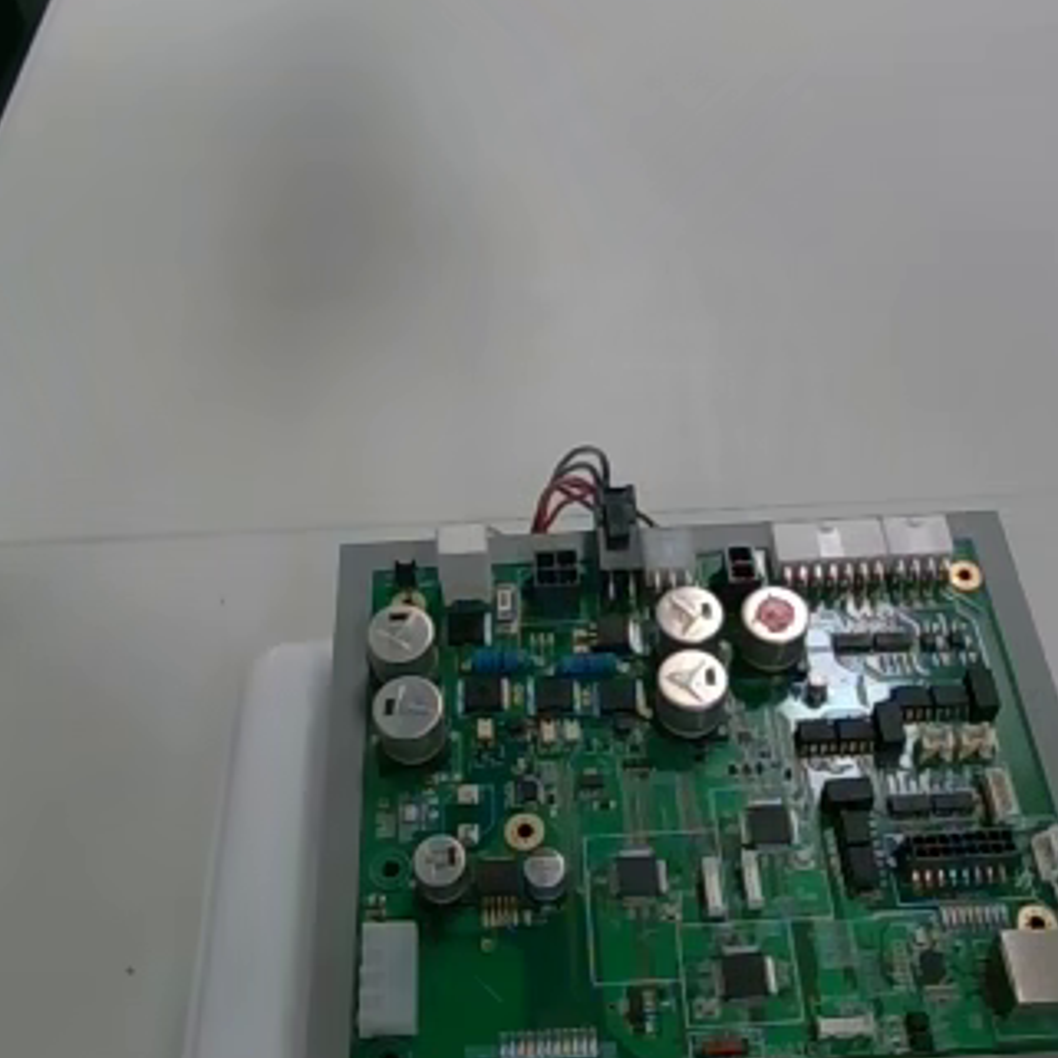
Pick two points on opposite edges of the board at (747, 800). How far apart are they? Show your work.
Physical size ≈ 17.3 cm
Endpoints: (359, 822), (1047, 783)
Size in the image = √((1047 - 359)² + (822 - 783)²) = 689 px
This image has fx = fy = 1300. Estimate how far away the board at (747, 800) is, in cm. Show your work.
Depth = focal length × physical size / size in the image = 1300 × 17.3 / 689 = 32.6 cm
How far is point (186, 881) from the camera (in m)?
0.45
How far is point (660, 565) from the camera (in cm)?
36.1
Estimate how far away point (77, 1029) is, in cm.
41.9
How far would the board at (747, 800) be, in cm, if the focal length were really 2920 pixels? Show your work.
Depth = focal length × physical size / size in the image = 2920 × 17.3 / 689 = 73.3 cm
